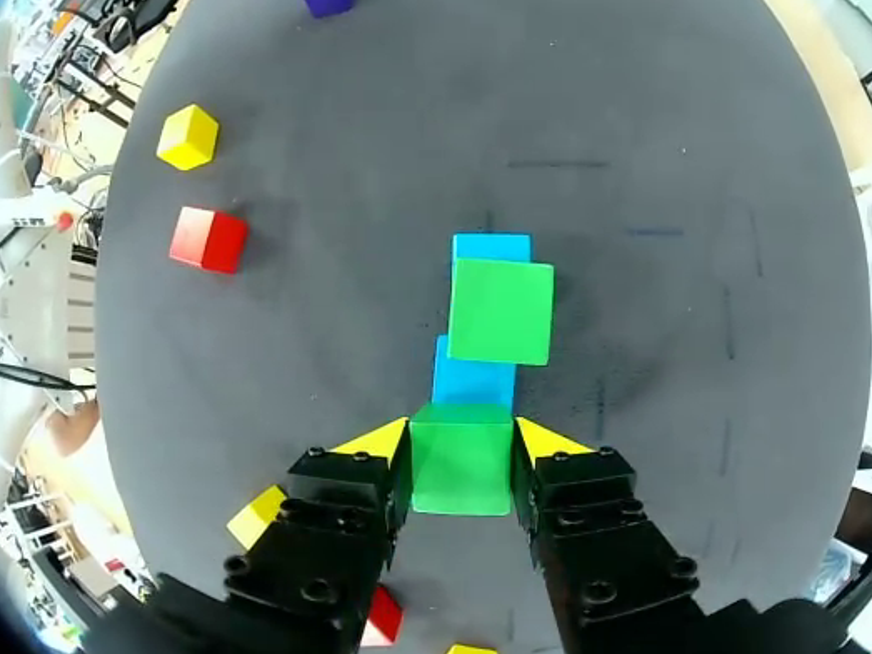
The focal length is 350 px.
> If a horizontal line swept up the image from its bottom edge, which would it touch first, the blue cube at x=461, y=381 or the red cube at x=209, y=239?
The blue cube
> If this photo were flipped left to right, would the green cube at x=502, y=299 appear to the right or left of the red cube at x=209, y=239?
Left
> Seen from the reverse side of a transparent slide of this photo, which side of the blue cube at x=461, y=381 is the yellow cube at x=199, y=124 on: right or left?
Right
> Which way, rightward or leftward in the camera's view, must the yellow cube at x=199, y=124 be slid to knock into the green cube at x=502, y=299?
Rightward
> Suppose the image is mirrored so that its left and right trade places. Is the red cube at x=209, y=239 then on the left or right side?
Right
